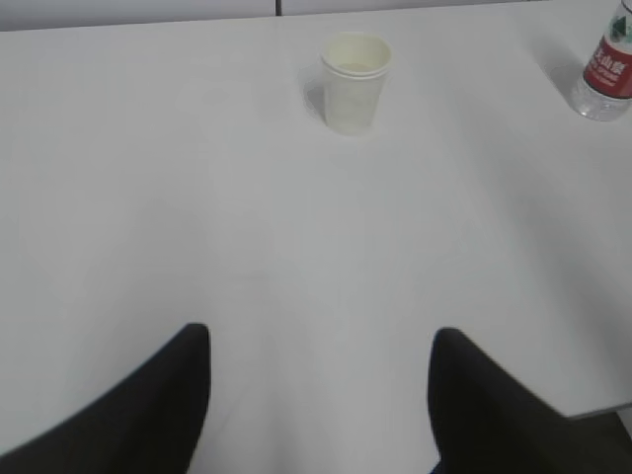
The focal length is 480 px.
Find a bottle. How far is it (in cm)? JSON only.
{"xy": [602, 93], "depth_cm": 54.1}
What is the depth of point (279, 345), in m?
0.377
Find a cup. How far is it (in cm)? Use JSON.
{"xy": [356, 58], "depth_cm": 49.7}
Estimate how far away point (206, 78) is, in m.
0.588
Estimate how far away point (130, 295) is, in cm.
39.8
